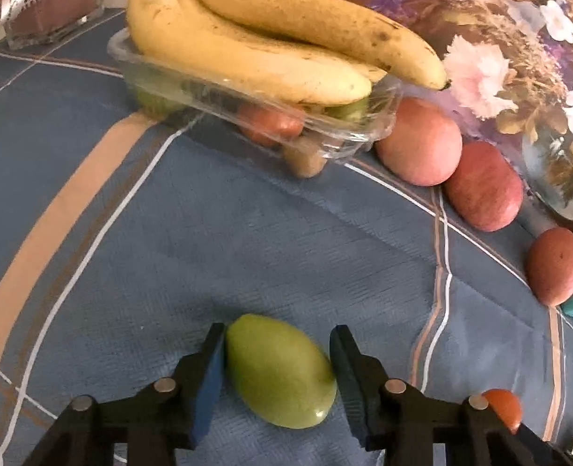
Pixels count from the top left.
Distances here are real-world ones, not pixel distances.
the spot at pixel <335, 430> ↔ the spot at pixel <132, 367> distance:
10.0 centimetres
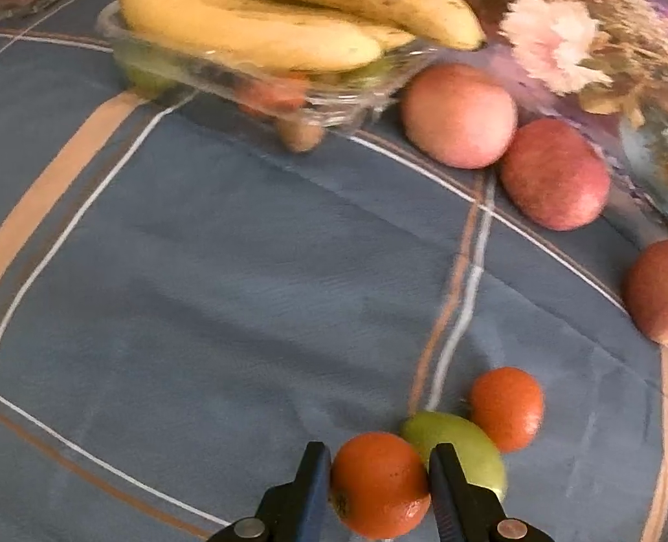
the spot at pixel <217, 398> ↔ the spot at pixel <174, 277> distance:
5.8 centimetres
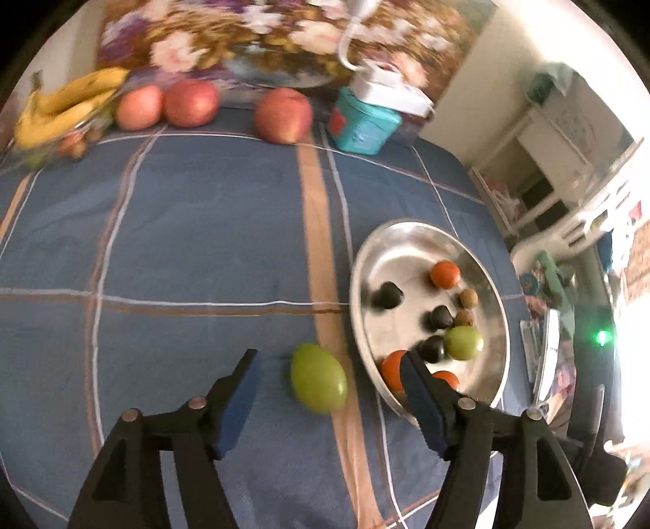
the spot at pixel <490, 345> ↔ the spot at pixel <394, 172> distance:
28.8 centimetres
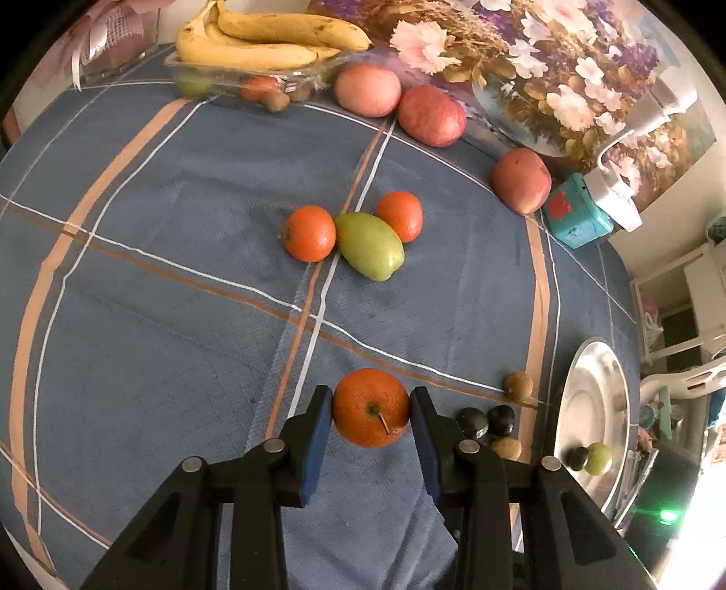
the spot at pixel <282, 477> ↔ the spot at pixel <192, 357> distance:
11.2 centimetres
